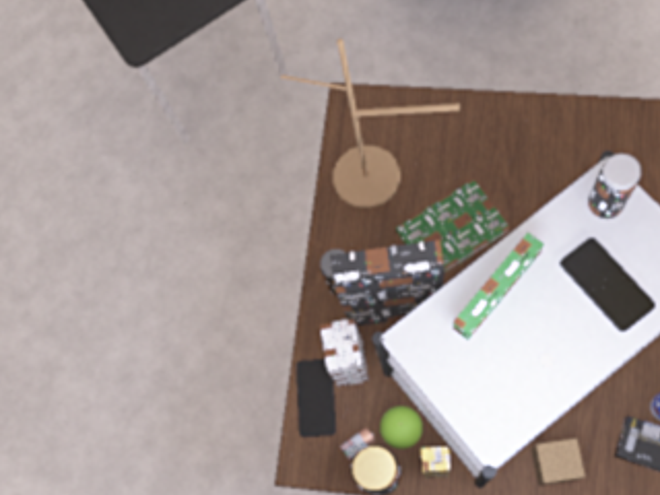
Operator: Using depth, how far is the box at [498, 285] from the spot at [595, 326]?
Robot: 0.17 m
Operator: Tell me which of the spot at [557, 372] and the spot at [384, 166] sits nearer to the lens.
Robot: the spot at [557, 372]
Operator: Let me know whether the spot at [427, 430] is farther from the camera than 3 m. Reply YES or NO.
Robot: NO
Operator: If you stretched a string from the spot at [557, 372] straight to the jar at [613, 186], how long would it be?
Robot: 0.30 m
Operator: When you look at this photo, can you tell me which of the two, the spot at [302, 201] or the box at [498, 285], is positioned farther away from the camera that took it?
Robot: the spot at [302, 201]
